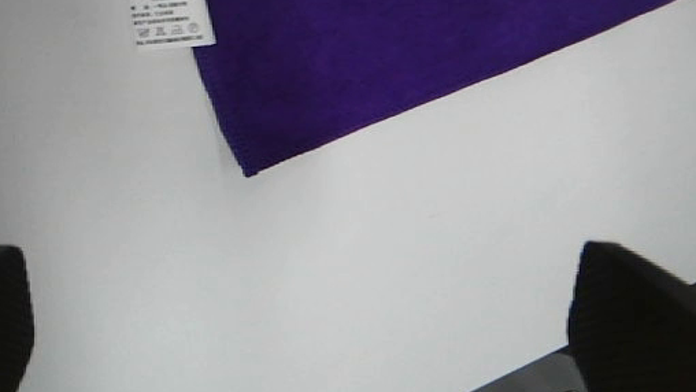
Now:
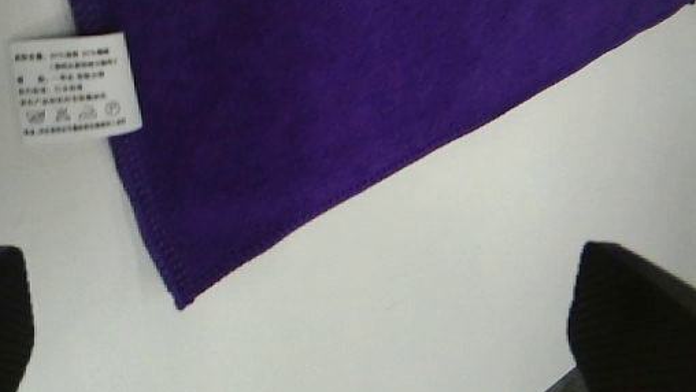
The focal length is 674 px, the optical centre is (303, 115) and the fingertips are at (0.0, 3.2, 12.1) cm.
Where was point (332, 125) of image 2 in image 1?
[368, 57]
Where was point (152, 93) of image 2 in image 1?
[223, 22]
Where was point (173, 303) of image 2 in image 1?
[242, 173]
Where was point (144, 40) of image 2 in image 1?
out of view
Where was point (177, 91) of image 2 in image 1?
[241, 22]
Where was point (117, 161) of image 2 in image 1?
[198, 64]
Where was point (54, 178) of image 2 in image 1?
[156, 76]
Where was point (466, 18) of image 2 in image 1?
out of view
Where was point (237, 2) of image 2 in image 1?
out of view
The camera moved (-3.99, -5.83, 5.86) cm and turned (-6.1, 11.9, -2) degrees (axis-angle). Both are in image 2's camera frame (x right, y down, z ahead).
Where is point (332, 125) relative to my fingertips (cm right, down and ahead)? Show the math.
Match in image 1: (368, 57)
Lens distortion: small
Without the rotation = (368, 57) rotated by (6.1, -11.9, 2) degrees = (231, -17)
Shift in y = -17 − 125 = -142 px
Pixels from centre = -17 − 115 = -132 px
Depth = (focal length × move down − pixels from centre × move ahead) ÷ shift = (674 × (-5.83) − (-132) × 5.86) ÷ (-142) = (-3929.42 − (-773.52)) ÷ (-142) = -3155.9 ÷ (-142) = 22.2 cm
Right of the camera = (x − centre x) × depth ÷ focal length = (332 − 303) × 22.2 ÷ 674 = 1.0 cm
Down from the camera = (y − centre y) × depth ÷ focal length = (125 − 115) × 22.2 ÷ 674 = 0.3 cm
From the fingertips = (right, down, depth) − fingertips = (1.0, 0.3, 22.2) − (0.0, 3.2, 12.1) = (1.0, -2.9, 10.1) cm
Would the fingertips close on that exact spot? no
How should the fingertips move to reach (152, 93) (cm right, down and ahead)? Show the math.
Match in image 1: (223, 22)
Lens distortion: small
Without the rotation = (223, 22) rotated by (6.1, -11.9, 2) degrees = (77, -65)
Shift in y = -65 − 93 = -158 px
Pixels from centre = -65 − 115 = -180 px
Depth = (focal length × move down − pixels from centre × move ahead) ÷ shift = (674 × (-5.83) − (-180) × 5.86) ÷ (-158) = (-3929.42 − (-1054.8)) ÷ (-158) = -2874.62 ÷ (-158) = 18.2 cm
Right of the camera = (x − centre x) × depth ÷ focal length = (152 − 303) × 18.2 ÷ 674 = -4.1 cm
Down from the camera = (y − centre y) × depth ÷ focal length = (93 − 115) × 18.2 ÷ 674 = -0.6 cm
From the fingertips = (right, down, depth) − fingertips = (-4.1, -0.6, 18.2) − (0.0, 3.2, 12.1) = (-4.1, -3.8, 6.1) cm
Would the fingertips close on that exact spot? no
